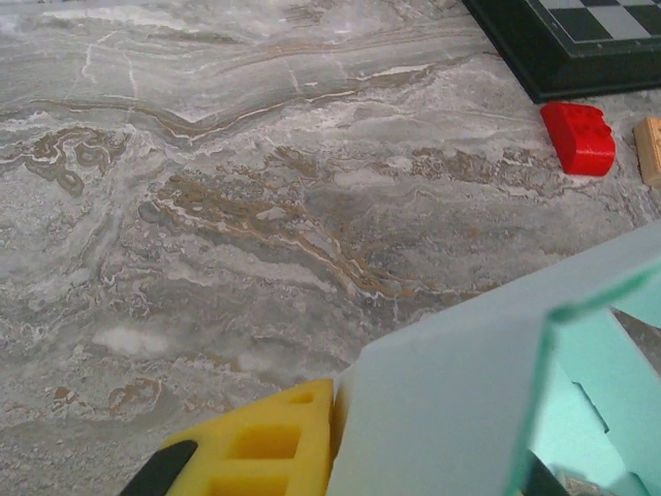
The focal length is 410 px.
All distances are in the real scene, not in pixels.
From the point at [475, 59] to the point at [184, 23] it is 23 centimeters.
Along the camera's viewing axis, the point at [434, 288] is 23 centimeters out.
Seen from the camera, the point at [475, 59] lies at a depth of 34 centimeters.
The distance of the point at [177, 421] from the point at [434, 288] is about 15 centimeters.
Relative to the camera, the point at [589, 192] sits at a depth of 28 centimeters.
